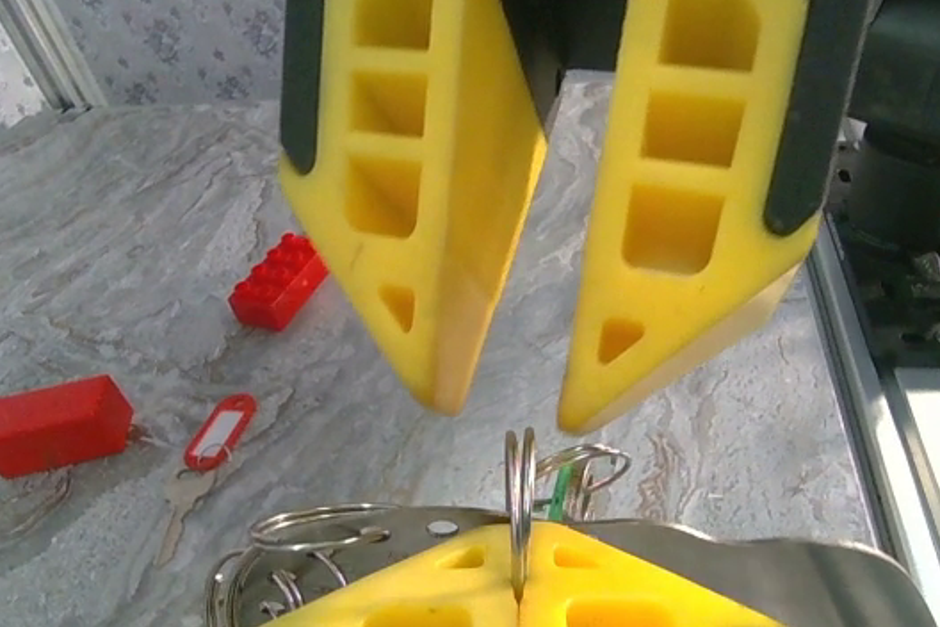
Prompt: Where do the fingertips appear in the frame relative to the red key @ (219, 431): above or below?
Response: In the frame, the fingertips are below the red key @ (219, 431).

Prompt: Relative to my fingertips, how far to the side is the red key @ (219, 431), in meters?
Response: 0.146m to the left to line up with the red key @ (219, 431).

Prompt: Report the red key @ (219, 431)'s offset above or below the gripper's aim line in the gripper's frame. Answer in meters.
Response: The up/down offset of the red key @ (219, 431) from the tool axis, in the end effector's frame, is 0.136m down.

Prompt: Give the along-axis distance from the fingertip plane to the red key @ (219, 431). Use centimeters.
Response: Approximately 21.6cm.

